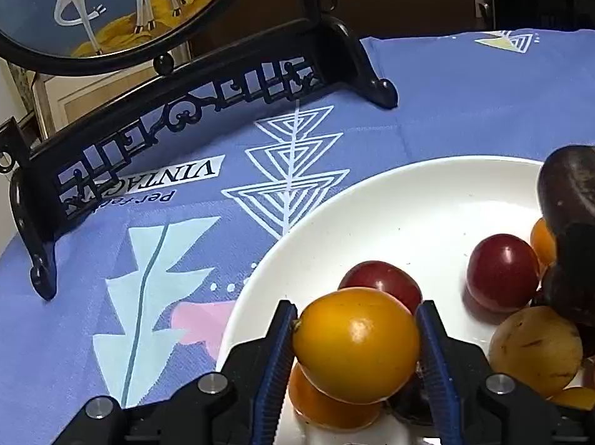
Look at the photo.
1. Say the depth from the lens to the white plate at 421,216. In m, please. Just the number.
0.230
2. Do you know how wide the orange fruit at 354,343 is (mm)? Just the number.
35
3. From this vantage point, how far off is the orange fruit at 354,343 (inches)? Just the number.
3.9
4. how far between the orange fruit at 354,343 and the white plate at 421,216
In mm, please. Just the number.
141
